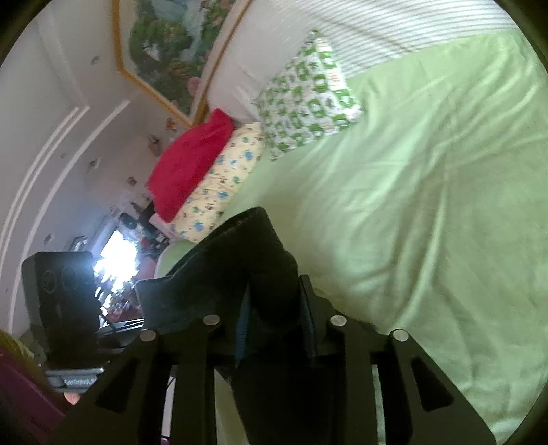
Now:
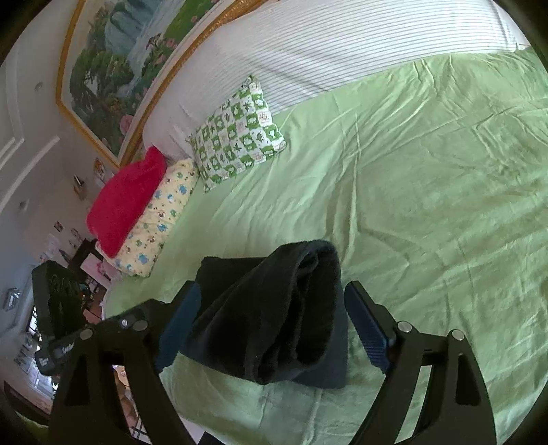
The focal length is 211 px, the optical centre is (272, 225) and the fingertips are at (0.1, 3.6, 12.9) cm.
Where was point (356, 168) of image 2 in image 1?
[450, 166]
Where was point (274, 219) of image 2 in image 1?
[331, 216]
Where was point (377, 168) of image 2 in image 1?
[482, 175]
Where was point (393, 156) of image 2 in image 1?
[505, 163]
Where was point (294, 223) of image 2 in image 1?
[353, 230]
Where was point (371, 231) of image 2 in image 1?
[449, 294]
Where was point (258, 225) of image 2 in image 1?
[312, 217]
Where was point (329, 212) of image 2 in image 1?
[401, 228]
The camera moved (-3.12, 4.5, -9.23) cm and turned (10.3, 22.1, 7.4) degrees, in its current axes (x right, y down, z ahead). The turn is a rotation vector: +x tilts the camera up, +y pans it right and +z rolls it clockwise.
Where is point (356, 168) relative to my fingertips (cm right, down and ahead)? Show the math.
Same point in image 1: (450, 166)
Lens distortion: too large to triangulate
Depth by eye ≈ 30.8 cm
Right of the camera ≈ 13.4 cm
Down from the camera ≈ -9.1 cm
From the fingertips = (right, down, depth) − fingertips = (13.4, -9.1, 30.8) − (0.1, 3.6, 12.9) = (13.3, -12.7, 17.9) cm
If I closed now, would that point be between the fingertips? no
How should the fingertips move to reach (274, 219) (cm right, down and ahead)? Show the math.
Same point in image 1: (331, 216)
Lens distortion: small
With the camera's turn undone = (331, 216) rotated by (-10.3, -22.1, -7.4) degrees = (249, 252)
Parallax in y = 252 − 219 = 33 px
Pixels from centre = 252 − 225 = 27 px
Depth = (focal length × move down − pixels from centre × move ahead) ÷ parallax = (211 × 4.5 − 27 × (-9.23)) ÷ 33 = (949.5 − (-249.21)) ÷ 33 = 1198.71 ÷ 33 = 36.3 cm
Right of the camera = (x − centre x) × depth ÷ focal length = (274 − 272) × 36.3 ÷ 211 = 0.3 cm
Down from the camera = (y − centre y) × depth ÷ focal length = (219 − 225) × 36.3 ÷ 211 = -1.0 cm
From the fingertips = (right, down, depth) − fingertips = (0.3, -1.0, 36.3) − (0.1, 3.6, 12.9) = (0.2, -4.6, 23.4) cm
If I closed now, would that point be between the fingertips? no
